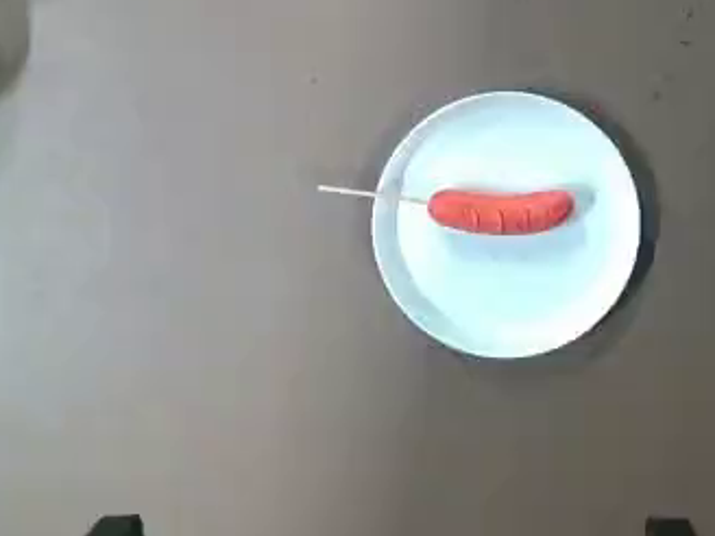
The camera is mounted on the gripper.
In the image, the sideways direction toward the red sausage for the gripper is right.
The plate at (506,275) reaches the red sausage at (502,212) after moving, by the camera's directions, 5mm to the left, 44mm up and 30mm back.
